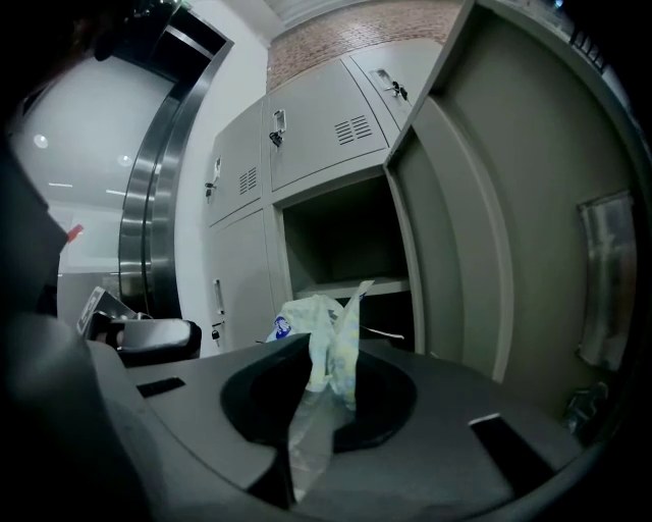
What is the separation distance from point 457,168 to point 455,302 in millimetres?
143

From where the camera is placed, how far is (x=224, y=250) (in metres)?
0.41

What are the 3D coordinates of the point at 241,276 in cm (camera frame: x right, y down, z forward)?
(-21.7, 4.6, 37.2)

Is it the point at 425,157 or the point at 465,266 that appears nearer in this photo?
the point at 465,266

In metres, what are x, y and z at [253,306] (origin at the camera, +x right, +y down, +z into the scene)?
(-0.180, 0.118, 0.355)

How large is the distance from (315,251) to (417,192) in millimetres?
422

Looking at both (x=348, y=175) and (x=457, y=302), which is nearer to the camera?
(x=457, y=302)

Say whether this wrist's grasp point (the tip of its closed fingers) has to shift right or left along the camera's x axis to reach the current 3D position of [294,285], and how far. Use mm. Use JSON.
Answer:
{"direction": "left", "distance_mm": 76}

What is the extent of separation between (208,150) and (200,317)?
0.70 meters

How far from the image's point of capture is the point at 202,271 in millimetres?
468

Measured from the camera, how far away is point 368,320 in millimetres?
633

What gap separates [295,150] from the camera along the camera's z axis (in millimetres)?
311

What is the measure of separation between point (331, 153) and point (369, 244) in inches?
17.04

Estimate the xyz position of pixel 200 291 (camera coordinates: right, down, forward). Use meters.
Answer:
(-0.439, 0.113, 0.448)

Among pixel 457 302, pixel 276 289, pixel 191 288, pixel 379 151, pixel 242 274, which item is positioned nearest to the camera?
pixel 457 302

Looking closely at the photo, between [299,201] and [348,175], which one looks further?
[299,201]

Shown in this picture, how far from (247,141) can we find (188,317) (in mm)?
600

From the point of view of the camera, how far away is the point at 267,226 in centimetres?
33.7

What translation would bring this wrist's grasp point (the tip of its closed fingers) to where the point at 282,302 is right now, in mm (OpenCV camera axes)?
(-85, 40, 212)

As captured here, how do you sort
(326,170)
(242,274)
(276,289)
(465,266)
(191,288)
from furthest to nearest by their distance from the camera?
(191,288)
(242,274)
(276,289)
(326,170)
(465,266)

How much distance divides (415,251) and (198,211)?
699 millimetres

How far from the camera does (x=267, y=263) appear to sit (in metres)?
0.34

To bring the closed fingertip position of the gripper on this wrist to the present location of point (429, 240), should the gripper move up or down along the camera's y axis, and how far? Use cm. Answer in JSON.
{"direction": "up", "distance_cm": 7.9}

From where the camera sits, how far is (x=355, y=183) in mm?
283

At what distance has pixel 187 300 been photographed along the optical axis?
40.1 cm

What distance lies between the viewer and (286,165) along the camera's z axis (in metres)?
0.32

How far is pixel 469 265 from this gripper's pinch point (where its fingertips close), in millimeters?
151
